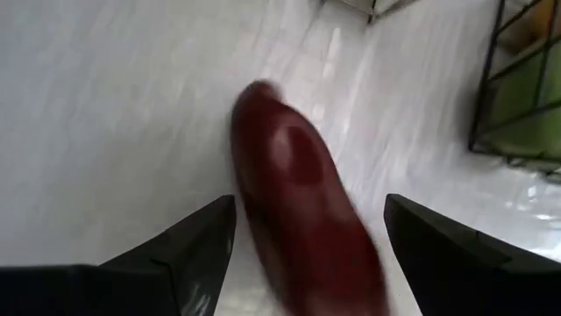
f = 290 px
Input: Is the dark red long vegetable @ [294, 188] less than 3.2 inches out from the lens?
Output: no
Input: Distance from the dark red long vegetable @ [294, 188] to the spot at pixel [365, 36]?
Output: 3.6 inches
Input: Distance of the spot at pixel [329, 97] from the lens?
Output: 5.4 inches
